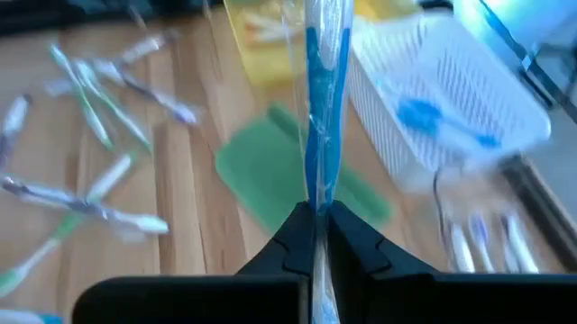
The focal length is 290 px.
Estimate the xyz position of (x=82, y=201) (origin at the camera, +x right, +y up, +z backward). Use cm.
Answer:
(-23.6, -4.4, -32.2)

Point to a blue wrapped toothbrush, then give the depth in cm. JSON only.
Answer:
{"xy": [321, 99], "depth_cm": 9.3}

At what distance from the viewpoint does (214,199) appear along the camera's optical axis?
329mm

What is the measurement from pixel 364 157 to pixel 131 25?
1.362 feet

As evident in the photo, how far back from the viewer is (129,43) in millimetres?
439

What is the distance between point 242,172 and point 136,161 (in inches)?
5.08

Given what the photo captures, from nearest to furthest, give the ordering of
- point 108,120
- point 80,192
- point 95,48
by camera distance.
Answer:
1. point 80,192
2. point 108,120
3. point 95,48

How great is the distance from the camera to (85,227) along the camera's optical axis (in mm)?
310

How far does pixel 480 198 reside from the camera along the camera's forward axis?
333mm

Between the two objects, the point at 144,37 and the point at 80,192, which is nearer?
the point at 80,192

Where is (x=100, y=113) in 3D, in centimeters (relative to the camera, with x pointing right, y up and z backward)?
(-24.7, 6.1, -36.9)

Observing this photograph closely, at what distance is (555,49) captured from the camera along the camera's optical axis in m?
1.66

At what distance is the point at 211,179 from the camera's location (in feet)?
1.11

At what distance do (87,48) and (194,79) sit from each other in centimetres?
18.0

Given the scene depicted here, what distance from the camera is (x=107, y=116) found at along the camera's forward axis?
0.37 metres

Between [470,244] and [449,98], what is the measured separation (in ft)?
0.63

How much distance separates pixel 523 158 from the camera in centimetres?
33.7

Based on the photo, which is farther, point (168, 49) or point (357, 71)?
point (168, 49)
